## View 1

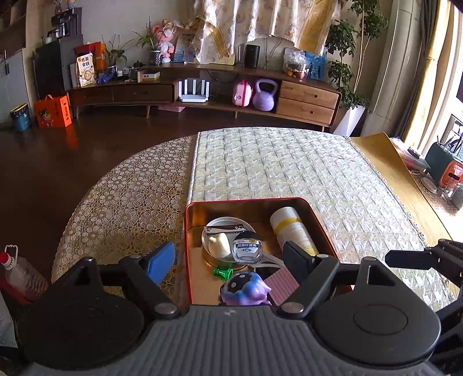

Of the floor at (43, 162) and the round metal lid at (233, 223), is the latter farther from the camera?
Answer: no
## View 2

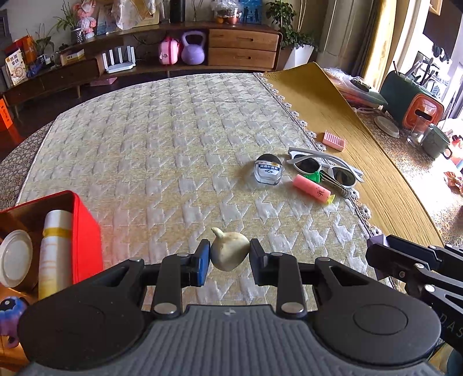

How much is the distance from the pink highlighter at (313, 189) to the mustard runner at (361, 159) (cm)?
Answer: 17
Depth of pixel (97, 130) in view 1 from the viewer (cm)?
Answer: 157
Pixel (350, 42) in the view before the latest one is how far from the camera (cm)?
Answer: 123
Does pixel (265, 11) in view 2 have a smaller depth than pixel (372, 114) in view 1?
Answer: yes
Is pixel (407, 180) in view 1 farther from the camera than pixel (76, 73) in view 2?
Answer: no
